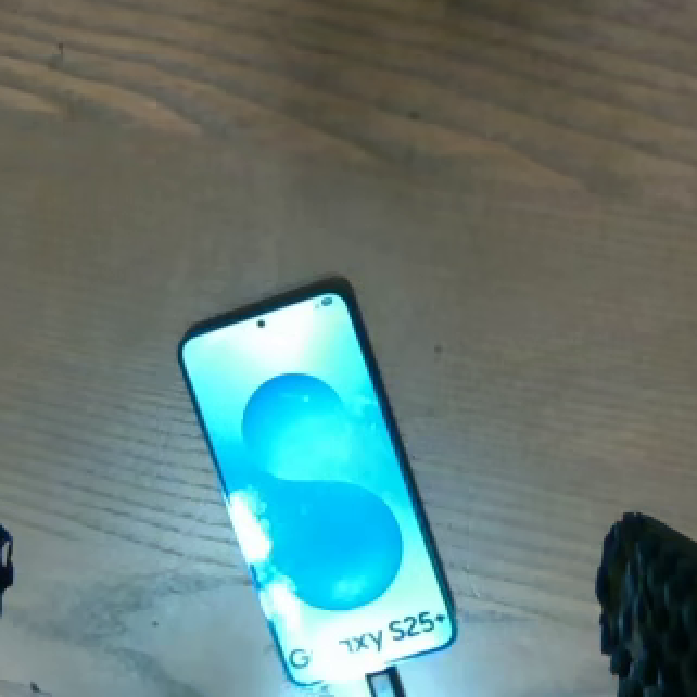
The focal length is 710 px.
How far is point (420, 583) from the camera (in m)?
0.291
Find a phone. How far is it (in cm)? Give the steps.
Position in the image: (287, 394)
Endpoints: (231, 514), (405, 458)
Size in the image = √((405 − 231)² + (514 − 458)²) = 183 px
Actual size ≈ 7.6 cm
Distance from the camera = focal length × actual size ÷ size in the image = 710 × 7.6 ÷ 183 = 29.5 cm
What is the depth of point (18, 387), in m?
0.303
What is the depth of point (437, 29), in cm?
29.1
